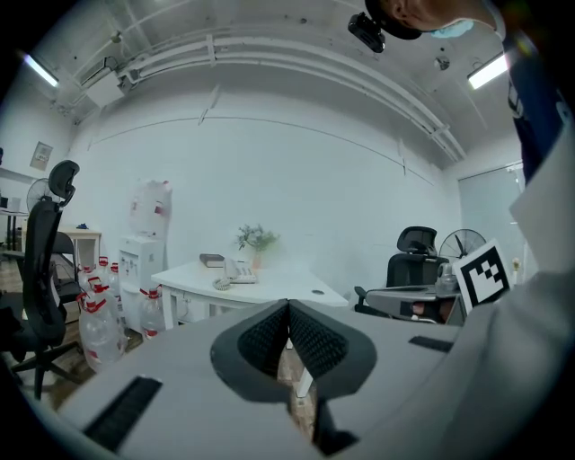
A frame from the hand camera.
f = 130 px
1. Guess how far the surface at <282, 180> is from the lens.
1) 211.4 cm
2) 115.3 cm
2
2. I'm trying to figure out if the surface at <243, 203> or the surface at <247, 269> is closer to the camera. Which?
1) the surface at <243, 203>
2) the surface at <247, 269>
2
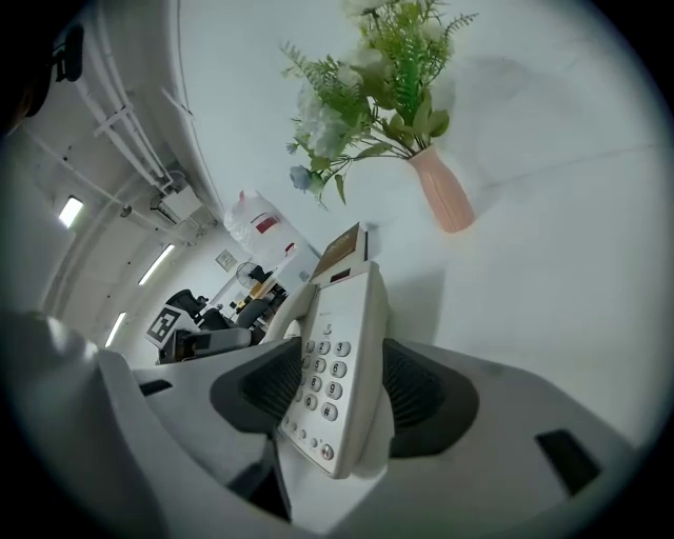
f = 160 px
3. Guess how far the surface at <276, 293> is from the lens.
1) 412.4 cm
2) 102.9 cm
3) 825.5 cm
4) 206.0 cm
1
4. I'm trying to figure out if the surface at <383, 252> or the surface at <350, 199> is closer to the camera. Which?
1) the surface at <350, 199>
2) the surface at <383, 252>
2
